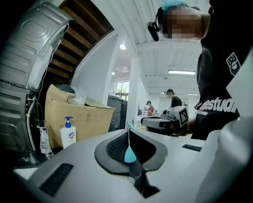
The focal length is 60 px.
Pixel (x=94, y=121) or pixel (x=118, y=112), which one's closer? pixel (x=94, y=121)
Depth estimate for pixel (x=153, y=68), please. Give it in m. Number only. 2.44
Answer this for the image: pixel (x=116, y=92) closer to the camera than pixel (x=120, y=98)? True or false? False
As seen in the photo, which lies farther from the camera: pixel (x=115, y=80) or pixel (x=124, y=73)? pixel (x=115, y=80)
